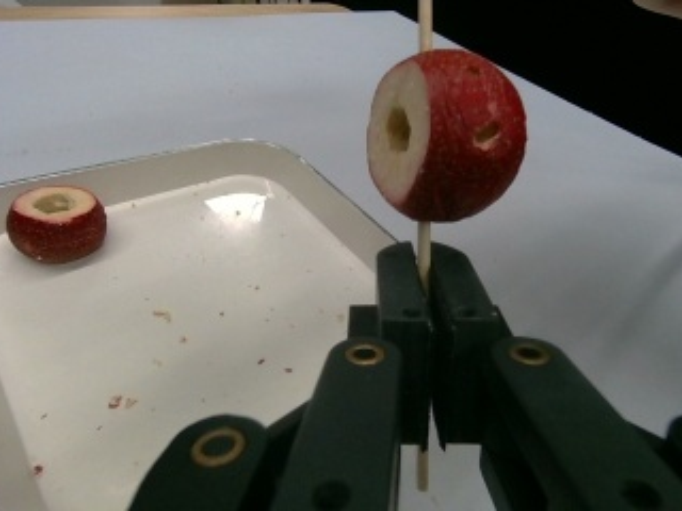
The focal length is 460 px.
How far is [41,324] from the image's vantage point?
0.526ft

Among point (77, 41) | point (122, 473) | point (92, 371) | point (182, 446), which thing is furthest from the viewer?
point (77, 41)

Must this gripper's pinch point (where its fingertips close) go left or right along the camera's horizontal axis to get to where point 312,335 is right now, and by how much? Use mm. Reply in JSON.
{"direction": "left", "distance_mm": 28}

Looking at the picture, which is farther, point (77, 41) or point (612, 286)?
point (77, 41)

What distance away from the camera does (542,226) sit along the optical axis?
26.4 centimetres

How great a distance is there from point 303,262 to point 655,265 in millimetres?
203

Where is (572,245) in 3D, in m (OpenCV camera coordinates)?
(0.131, -0.005, 0.254)

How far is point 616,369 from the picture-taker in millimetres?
190

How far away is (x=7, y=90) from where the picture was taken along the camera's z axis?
0.271 metres

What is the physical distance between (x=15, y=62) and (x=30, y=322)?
222 millimetres

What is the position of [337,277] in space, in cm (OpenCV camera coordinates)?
(-0.1, 1.0, 19.9)

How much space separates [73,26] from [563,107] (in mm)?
421

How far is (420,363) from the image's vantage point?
7.6 centimetres

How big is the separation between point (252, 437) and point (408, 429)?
30 mm

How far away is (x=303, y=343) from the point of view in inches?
6.75

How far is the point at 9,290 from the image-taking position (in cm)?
16.8

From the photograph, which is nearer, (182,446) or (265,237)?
(182,446)

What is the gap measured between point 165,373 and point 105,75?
0.239 meters

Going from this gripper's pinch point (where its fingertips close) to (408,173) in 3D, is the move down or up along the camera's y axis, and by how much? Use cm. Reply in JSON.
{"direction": "up", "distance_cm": 2.0}

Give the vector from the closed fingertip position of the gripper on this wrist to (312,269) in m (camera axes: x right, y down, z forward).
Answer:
(-0.029, 0.000, 0.089)

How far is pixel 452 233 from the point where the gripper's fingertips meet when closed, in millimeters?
140

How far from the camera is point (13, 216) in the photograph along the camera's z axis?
16.9 centimetres

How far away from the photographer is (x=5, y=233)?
0.614ft

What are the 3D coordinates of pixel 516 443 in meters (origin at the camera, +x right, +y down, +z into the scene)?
(0.024, 0.026, 0.062)

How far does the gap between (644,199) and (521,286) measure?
16.7 centimetres

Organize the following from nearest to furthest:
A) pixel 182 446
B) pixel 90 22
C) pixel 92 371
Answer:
pixel 182 446 < pixel 92 371 < pixel 90 22
